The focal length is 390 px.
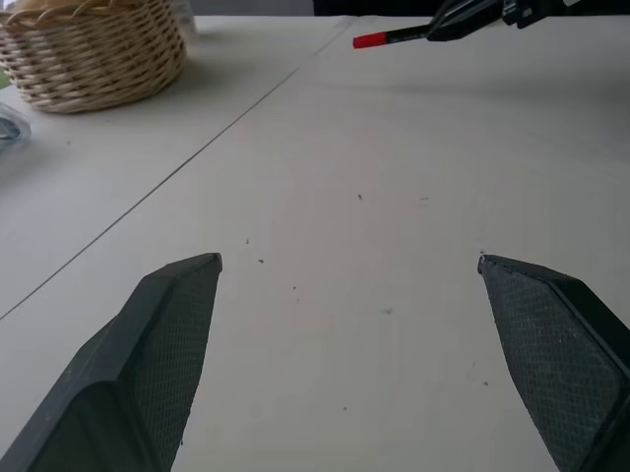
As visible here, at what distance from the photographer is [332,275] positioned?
0.21 metres

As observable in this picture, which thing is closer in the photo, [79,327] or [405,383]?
[405,383]

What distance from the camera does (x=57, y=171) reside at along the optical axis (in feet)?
1.11

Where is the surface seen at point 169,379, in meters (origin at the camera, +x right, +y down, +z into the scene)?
(-0.026, 0.025, 0.070)

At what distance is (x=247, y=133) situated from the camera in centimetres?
35.3

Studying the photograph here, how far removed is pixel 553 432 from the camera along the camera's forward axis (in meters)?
0.07

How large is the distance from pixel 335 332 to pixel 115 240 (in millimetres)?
166

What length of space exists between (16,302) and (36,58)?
0.28 metres

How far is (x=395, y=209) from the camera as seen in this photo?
0.25 meters

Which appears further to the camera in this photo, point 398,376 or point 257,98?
point 257,98

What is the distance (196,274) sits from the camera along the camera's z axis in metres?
0.09

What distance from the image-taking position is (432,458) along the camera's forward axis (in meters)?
0.14

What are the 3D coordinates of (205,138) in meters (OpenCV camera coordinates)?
(-0.100, -0.092, 0.355)

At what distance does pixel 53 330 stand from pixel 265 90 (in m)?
0.31

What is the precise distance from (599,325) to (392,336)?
0.400 feet

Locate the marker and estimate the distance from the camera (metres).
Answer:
[394, 37], 0.368 metres

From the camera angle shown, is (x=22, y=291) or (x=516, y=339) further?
(x=22, y=291)

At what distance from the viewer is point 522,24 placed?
0.28 meters
